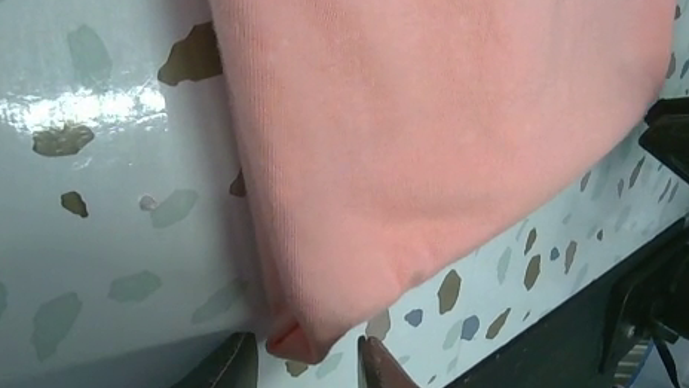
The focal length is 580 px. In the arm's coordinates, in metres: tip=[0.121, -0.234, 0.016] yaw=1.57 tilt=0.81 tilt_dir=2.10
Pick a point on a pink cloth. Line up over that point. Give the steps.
Pink cloth: at (437, 51)
Spot straight below the gripper: (304, 345)
Error right in the image ≈ 0.039 m
Error up in the image ≈ 0.069 m
Image right, in the arm's axes = (cos(yaw), sin(yaw)) = (cos(1.57), sin(1.57)) = (0.001, 1.000)
Image up, in the arm's axes = (-sin(yaw), cos(yaw)) = (-1.000, 0.001)
Move = error right × image right + error up × image up = 0.039 × (0.001, 1.000) + 0.069 × (-1.000, 0.001) = (-0.069, 0.039) m
New position = tip + move = (0.121, -0.234) + (-0.069, 0.039) = (0.052, -0.195) m
Distance to move = √((-0.069)² + 0.039²) = 0.079 m
Lined up already (within 0.02 m)? 0.079 ≥ 0.02, so no
